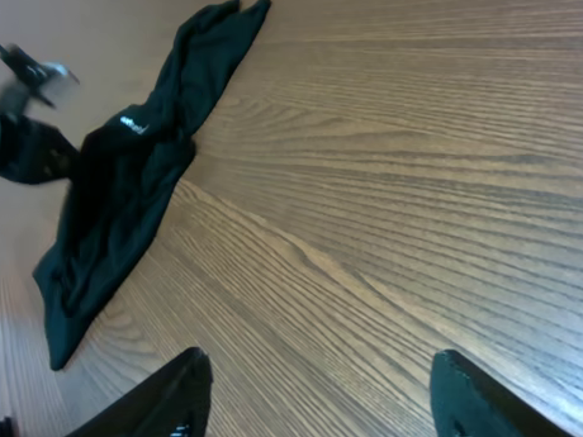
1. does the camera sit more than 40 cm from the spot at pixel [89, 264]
yes
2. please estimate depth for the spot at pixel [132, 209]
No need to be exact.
~54 cm
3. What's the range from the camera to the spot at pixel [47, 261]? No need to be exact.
~62 cm
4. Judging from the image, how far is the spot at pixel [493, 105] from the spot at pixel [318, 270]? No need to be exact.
~18 cm
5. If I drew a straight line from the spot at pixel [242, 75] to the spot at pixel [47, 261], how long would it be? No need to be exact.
~39 cm
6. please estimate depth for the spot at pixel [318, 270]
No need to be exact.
~32 cm
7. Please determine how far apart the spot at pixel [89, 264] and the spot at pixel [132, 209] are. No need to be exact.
~9 cm
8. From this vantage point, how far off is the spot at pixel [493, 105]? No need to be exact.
~29 cm
